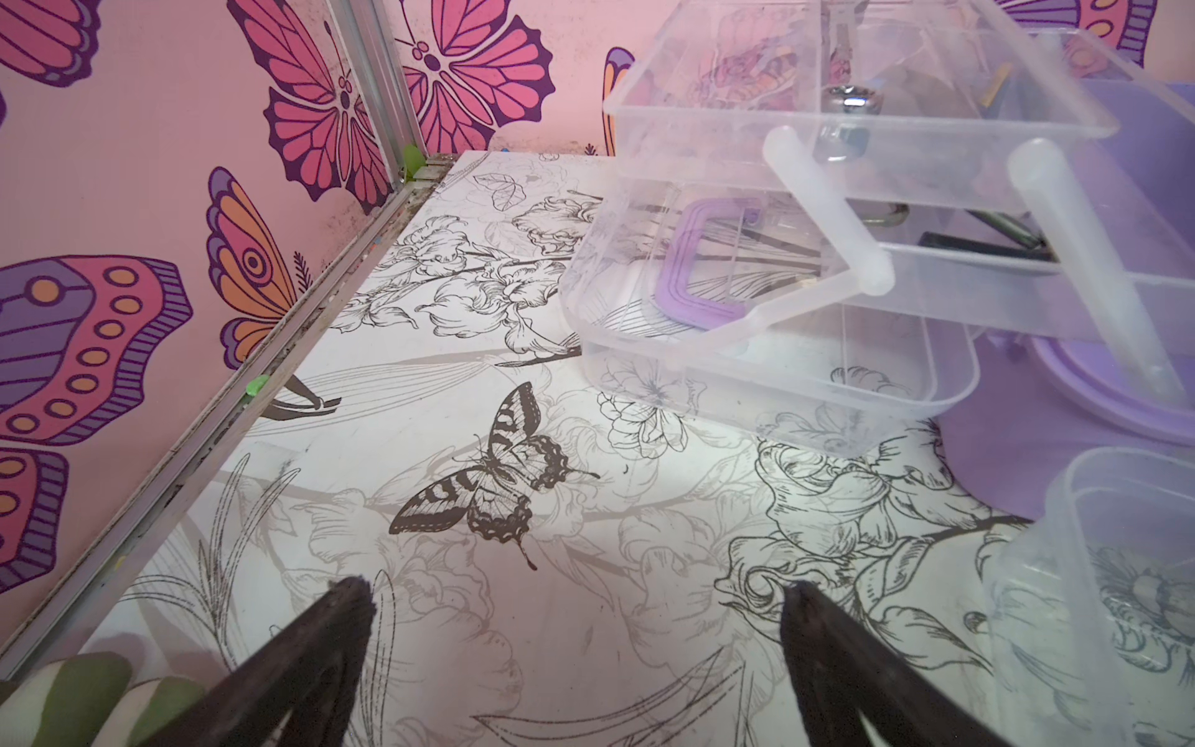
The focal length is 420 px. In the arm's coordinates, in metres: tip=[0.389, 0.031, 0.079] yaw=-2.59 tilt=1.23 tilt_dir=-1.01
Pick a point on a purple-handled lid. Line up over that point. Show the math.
Purple-handled lid: at (698, 271)
Where the gripper would land: (588, 668)
Error right in the image ~ 0.079 m
Error up in the image ~ 0.206 m
Image right, in the arm's axes = (cos(yaw), sin(yaw)) = (cos(-2.59), sin(-2.59)) = (-0.852, -0.524)
Image up, in the arm's axes = (-sin(yaw), cos(yaw)) = (0.524, -0.852)
Move = error right * image right + error up * image up = 0.079 * (-0.852, -0.524) + 0.206 * (0.524, -0.852) = (0.041, -0.217) m
Target = tip + move = (0.389, 0.031) + (0.041, -0.217) = (0.430, -0.186) m
Length of the move = sqrt(0.041**2 + (-0.217)**2) = 0.221 m
Lined up already (within 0.02 m)? 0.221 >= 0.02, so no
